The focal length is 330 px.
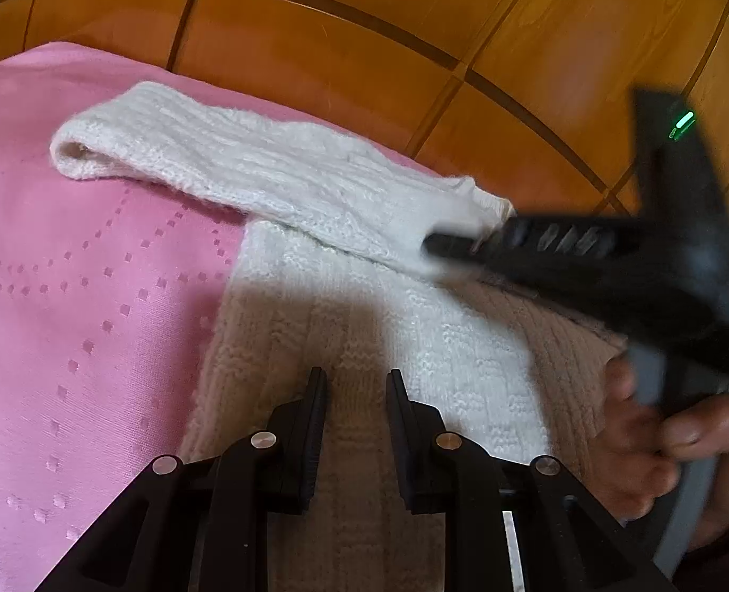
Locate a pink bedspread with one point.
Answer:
[65, 317]

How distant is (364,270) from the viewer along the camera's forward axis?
0.19 m

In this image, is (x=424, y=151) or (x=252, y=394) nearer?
(x=252, y=394)

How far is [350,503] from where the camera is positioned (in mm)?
103

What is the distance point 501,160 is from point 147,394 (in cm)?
54.1

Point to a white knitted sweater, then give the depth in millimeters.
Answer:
[384, 348], 157 millimeters

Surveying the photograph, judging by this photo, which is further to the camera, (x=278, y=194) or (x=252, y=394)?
(x=278, y=194)

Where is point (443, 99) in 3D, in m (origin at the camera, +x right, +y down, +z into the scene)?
(0.116, -0.283, 0.394)

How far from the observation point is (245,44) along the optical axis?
1.060ft

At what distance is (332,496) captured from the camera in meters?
0.10

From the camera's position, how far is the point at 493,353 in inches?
7.31

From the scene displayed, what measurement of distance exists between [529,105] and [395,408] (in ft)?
1.64

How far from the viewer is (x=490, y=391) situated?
16.4 cm

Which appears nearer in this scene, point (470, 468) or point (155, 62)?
point (470, 468)

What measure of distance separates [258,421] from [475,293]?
0.17 metres

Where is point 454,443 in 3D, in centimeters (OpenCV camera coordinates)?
(2.5, 4.1, 8.1)

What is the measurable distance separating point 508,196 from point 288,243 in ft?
1.53

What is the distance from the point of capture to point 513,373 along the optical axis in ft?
0.59

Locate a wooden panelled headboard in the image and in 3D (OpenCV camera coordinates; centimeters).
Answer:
[410,41], at (6.4, -34.3, 33.3)

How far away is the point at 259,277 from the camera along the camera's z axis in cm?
15.1
